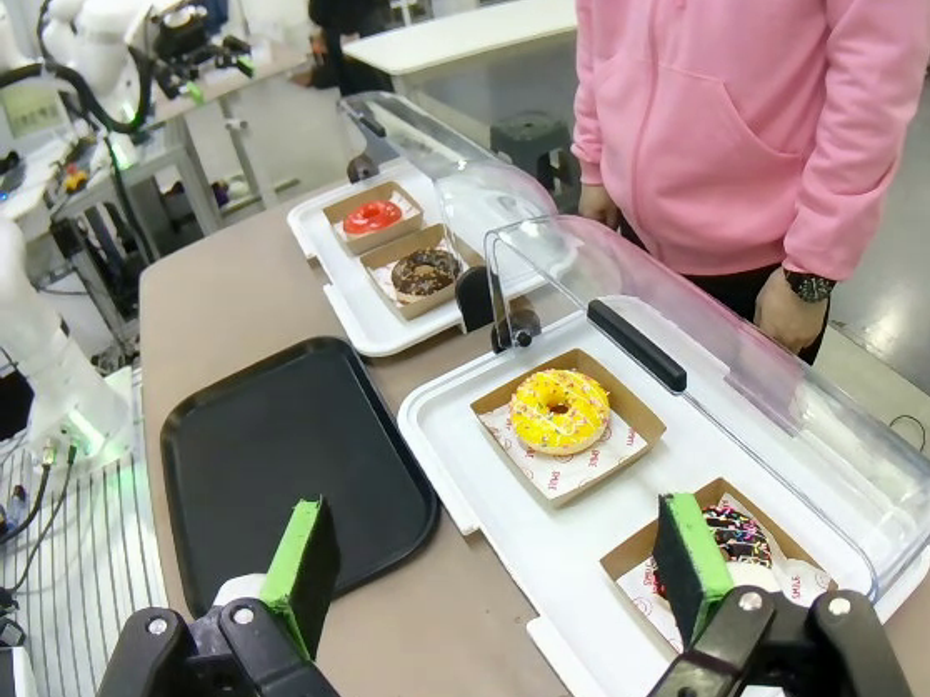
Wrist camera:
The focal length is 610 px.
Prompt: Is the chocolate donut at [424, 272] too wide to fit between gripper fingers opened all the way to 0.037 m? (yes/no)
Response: yes

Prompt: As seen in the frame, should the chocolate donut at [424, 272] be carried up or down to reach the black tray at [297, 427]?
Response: down

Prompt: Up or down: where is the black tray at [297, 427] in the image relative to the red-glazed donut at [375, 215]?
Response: down

